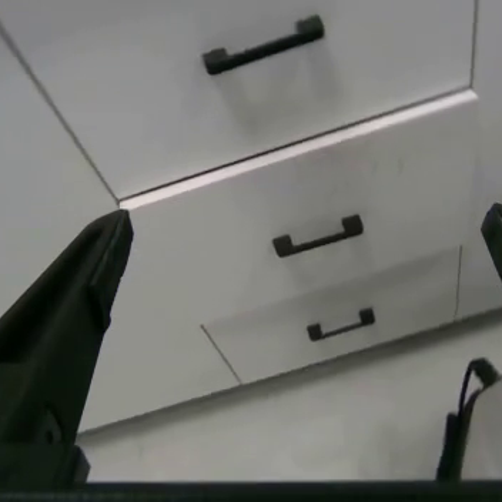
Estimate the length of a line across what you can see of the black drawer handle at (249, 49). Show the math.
True size ≈ 10.0 cm
Edges: (206, 65), (323, 24)
Apparent size = sqrt((323 - 206)^2 + (65 - 24)^2) = 124 px
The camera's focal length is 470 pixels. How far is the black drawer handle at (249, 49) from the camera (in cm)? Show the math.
Depth = focal length * true size / apparent size = 470 * 10.0 / 124 = 37.9 cm
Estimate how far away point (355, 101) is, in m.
0.45
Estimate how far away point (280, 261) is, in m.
0.56
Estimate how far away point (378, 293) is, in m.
0.67
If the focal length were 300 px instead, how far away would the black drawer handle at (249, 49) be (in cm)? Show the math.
Depth = focal length * true size / apparent size = 300 * 10.0 / 124 = 24.2 cm
